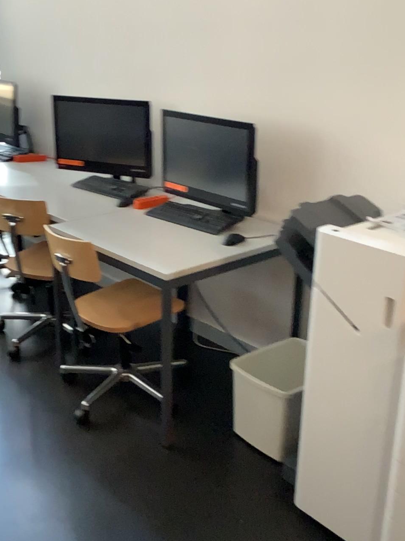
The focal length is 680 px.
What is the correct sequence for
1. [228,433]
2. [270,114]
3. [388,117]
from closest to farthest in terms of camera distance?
[388,117] < [228,433] < [270,114]

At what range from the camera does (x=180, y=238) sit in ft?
9.17

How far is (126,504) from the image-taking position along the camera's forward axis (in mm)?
2334

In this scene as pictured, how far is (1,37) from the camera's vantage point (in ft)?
15.4

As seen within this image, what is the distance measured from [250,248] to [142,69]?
1.40 metres

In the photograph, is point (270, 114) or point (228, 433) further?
point (270, 114)

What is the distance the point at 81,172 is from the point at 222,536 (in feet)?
7.51

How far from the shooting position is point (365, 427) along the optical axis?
1.96 meters

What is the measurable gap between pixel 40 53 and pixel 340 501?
131 inches

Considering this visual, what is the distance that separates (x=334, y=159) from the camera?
2.73 meters

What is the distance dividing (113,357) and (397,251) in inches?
68.6

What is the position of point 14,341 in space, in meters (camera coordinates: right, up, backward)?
(-0.95, -0.36, -3.41)

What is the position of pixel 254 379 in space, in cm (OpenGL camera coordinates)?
(20, -42, -260)

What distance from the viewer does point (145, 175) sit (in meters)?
3.59

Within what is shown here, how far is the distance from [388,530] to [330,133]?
1.51 metres

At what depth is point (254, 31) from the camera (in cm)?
290

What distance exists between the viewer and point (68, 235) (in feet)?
9.25

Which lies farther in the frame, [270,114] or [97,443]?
[270,114]

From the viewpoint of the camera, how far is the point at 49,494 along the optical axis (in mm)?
2365

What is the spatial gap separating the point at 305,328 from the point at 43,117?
2398 millimetres

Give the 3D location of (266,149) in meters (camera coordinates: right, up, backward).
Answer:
(0.28, 0.53, -2.99)

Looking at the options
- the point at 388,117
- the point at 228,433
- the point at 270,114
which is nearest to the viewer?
the point at 388,117

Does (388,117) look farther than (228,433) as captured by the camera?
No
